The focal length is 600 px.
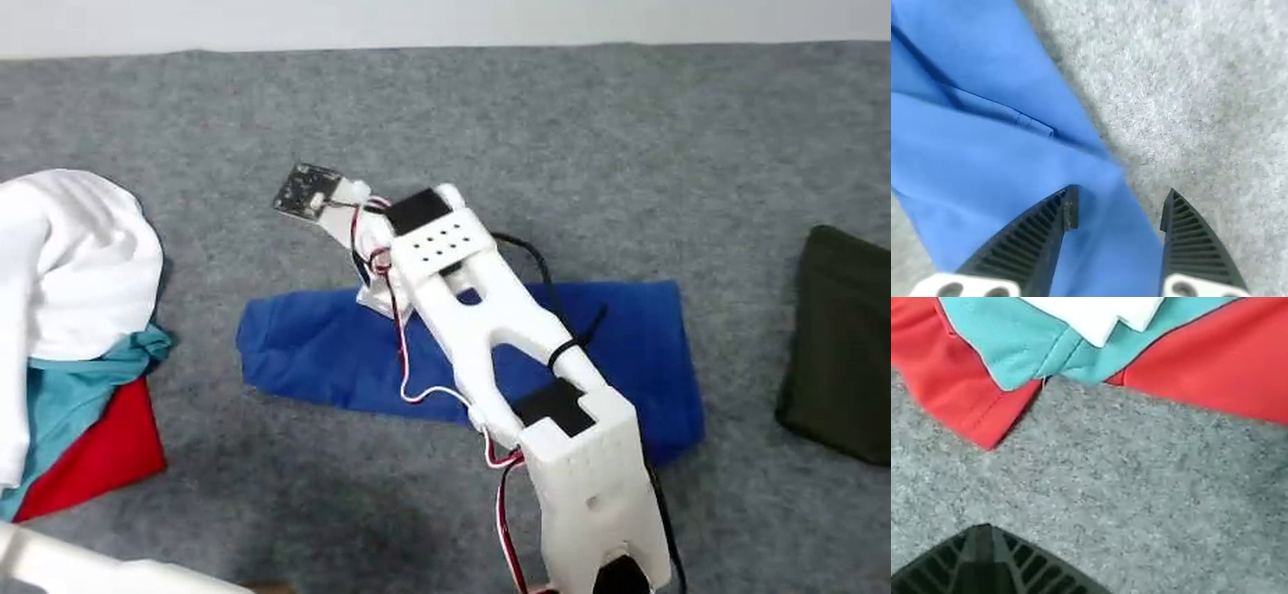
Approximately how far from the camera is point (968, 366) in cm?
24.5

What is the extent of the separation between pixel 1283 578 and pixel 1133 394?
90mm

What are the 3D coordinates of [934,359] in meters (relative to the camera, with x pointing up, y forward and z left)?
(0.036, 0.244, 0.065)

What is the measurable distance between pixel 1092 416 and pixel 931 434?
2.84 inches

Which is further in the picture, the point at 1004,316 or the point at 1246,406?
the point at 1246,406

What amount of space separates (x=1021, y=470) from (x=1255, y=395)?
97mm

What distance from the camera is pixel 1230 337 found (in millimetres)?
230

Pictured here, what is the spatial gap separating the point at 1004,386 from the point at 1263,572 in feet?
0.397

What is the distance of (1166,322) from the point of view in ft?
0.745

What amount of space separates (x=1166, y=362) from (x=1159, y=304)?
23 millimetres

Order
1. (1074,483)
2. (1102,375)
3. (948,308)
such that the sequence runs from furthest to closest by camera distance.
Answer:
(1074,483), (1102,375), (948,308)

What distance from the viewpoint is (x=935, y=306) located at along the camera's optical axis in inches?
9.53

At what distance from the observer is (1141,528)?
0.802 feet

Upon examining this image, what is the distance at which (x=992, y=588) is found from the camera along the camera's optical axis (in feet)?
0.381

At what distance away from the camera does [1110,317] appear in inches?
8.25

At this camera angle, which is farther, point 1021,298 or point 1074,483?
point 1074,483

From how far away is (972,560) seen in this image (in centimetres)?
11.5

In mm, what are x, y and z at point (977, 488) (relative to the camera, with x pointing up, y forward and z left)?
(-19, 256, 48)

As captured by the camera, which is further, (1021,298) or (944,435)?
(944,435)

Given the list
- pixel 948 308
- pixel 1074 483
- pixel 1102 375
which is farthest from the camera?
pixel 1074 483

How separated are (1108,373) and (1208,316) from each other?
4.3 cm

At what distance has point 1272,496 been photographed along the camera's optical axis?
0.772 ft

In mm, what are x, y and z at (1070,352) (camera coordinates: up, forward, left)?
(34, 216, 7)
